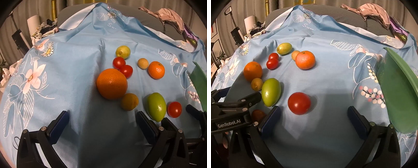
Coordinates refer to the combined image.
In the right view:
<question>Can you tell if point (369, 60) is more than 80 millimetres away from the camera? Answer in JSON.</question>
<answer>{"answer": true}</answer>
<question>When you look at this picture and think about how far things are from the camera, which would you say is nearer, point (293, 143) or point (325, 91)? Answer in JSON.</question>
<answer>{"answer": "point (293, 143)"}</answer>
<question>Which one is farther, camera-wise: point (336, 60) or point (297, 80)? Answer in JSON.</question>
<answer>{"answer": "point (336, 60)"}</answer>
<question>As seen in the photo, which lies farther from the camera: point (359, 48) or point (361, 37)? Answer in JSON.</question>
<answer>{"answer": "point (361, 37)"}</answer>
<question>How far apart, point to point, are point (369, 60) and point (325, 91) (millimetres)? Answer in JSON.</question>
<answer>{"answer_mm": 124}</answer>
